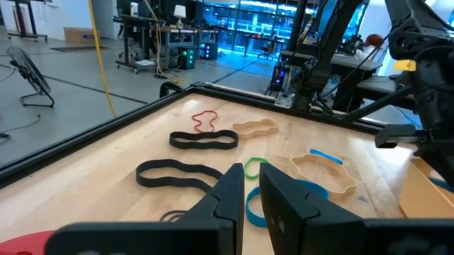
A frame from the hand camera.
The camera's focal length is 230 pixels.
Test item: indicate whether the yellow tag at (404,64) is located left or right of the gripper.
Right.
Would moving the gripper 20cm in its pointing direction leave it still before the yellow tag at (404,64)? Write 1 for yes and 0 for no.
1
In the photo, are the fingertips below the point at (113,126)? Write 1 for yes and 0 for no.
1.
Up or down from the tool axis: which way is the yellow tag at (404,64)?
Up.
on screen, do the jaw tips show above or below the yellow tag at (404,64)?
Below.
